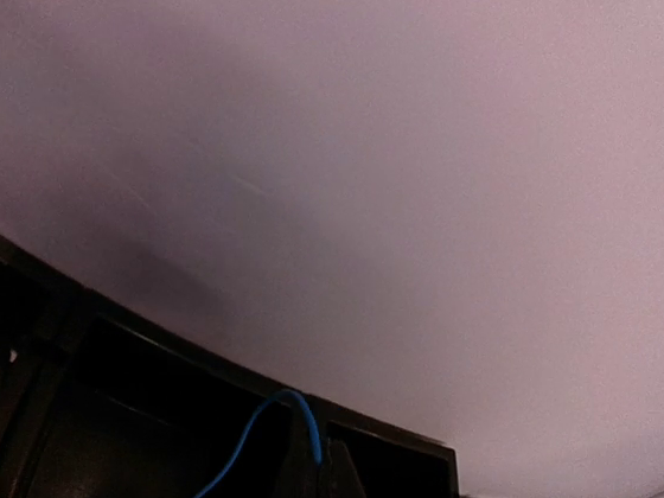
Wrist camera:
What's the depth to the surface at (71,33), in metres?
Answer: About 0.086 metres.
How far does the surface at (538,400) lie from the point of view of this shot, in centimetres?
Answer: Somewhere near 20.8 centimetres.
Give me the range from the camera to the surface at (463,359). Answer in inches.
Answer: I'd estimate 7.0 inches.
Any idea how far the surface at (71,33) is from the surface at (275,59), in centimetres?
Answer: ~6.0 centimetres
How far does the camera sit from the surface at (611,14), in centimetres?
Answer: Approximately 7.8 centimetres.
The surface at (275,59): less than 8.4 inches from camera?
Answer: Yes.
